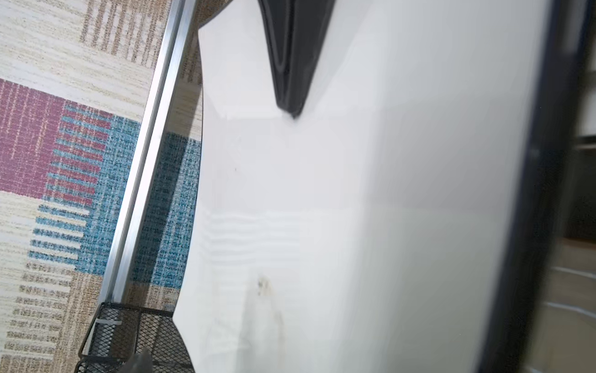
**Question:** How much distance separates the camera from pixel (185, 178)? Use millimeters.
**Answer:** Approximately 447 mm.

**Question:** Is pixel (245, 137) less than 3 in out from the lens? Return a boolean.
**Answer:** False

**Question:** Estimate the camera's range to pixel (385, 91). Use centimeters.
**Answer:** Approximately 6.6 cm.

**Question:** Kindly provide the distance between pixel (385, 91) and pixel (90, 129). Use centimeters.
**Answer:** Approximately 45.2 cm.

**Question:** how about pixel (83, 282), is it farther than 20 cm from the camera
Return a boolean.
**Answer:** True

